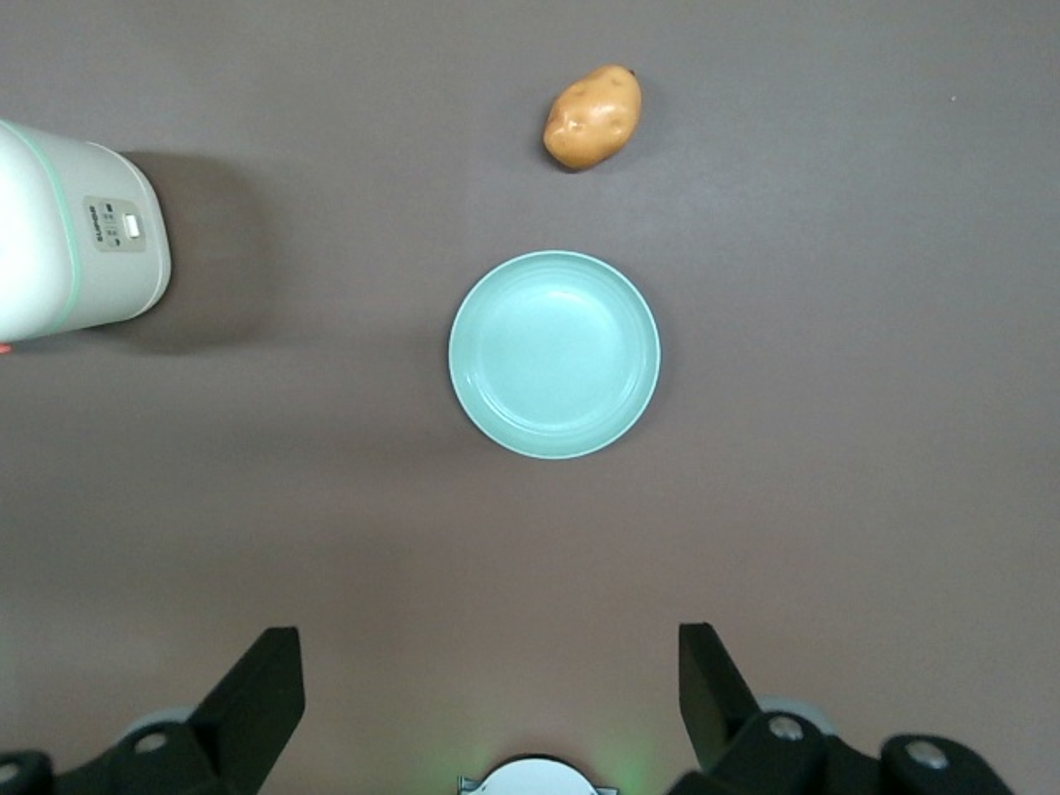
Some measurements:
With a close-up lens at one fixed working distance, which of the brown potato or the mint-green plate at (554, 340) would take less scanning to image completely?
the brown potato
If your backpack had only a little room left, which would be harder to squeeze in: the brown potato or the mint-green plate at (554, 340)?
the mint-green plate
